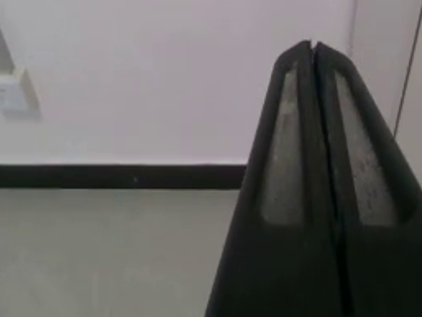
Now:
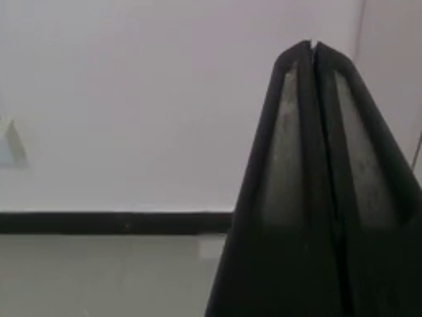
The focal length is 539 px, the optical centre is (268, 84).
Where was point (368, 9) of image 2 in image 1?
out of view
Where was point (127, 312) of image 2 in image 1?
[137, 258]
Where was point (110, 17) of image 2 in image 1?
out of view
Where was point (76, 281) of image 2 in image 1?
[88, 230]
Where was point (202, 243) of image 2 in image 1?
[209, 195]
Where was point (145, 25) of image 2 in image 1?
out of view
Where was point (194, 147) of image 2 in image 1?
[201, 95]
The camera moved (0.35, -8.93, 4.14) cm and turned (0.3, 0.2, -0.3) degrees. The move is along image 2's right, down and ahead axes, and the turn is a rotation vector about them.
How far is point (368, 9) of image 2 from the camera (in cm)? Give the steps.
In image 1: out of view, so can't triangulate
Estimated depth ≈ 75.2 cm
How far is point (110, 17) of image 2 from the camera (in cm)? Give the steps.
In image 1: out of view, so can't triangulate
Estimated depth ≈ 80.3 cm
